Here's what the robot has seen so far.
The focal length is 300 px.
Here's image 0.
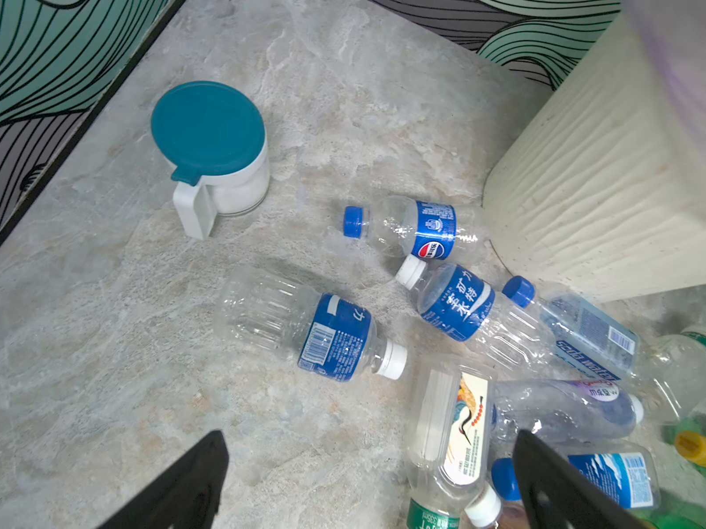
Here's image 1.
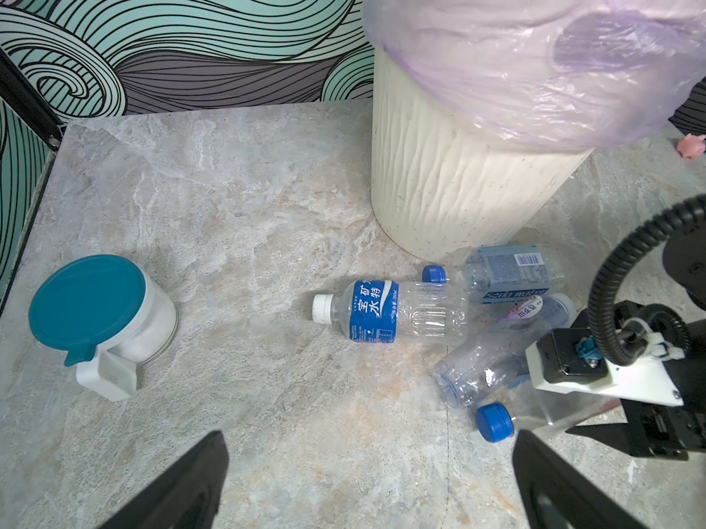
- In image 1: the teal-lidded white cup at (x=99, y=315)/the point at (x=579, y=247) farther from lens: point at (x=579, y=247)
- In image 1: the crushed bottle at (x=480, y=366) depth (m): 0.281
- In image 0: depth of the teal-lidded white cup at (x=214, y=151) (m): 0.249
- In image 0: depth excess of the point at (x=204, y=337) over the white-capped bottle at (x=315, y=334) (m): 0.042
